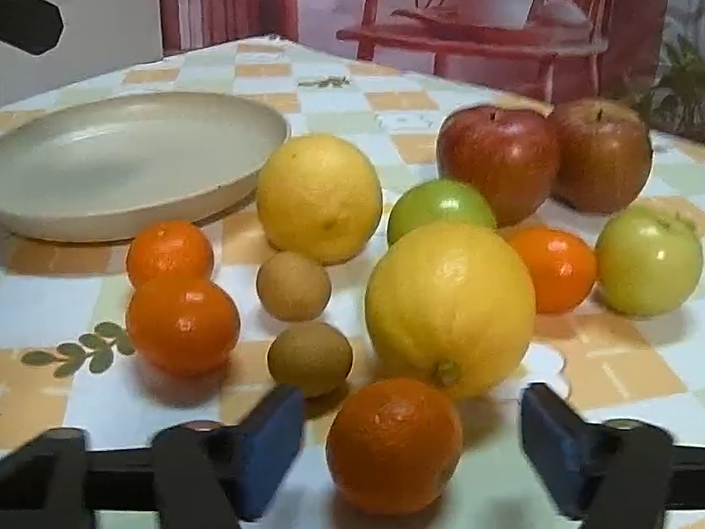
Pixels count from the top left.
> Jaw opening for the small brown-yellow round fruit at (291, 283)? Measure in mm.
28 millimeters.
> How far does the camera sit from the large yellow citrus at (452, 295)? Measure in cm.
18.1 centimeters.
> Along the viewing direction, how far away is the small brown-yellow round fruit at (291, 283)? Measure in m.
0.232 meters.
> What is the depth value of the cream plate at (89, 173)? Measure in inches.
13.5 inches.
